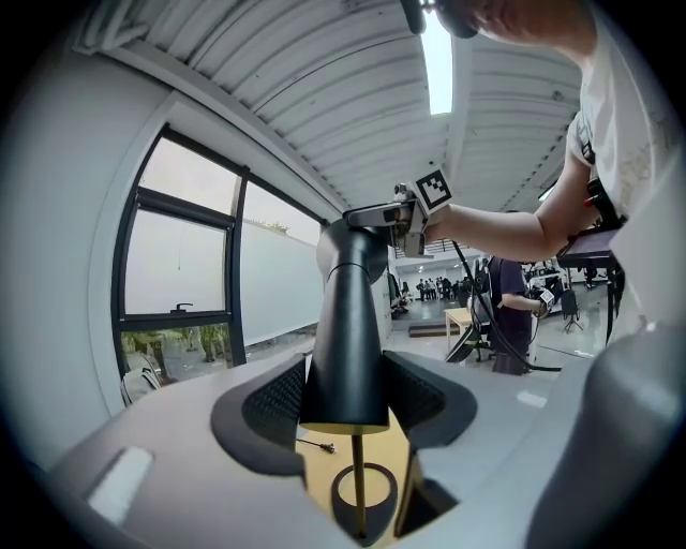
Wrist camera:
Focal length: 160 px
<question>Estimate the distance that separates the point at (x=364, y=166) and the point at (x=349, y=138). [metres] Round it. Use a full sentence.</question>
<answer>The real-world distance between the point at (x=364, y=166) and the point at (x=349, y=138) is approximately 0.5 metres.</answer>
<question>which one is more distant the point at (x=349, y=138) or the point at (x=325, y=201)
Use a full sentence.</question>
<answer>Between the point at (x=349, y=138) and the point at (x=325, y=201), the object deeper in the scene is the point at (x=325, y=201).</answer>
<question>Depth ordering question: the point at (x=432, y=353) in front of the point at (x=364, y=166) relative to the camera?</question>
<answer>No.</answer>
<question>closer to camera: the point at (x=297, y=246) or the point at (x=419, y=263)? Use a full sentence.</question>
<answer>From the camera's viewpoint, the closer of the point at (x=297, y=246) and the point at (x=419, y=263) is the point at (x=297, y=246).</answer>
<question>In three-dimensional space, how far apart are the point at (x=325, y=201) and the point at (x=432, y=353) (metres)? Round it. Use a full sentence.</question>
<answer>distance from the point at (x=325, y=201) to the point at (x=432, y=353) is roughly 3.2 metres</answer>
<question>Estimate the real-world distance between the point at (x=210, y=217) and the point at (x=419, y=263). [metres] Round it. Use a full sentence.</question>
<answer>The direct distance between the point at (x=210, y=217) and the point at (x=419, y=263) works out to 5.4 metres.</answer>
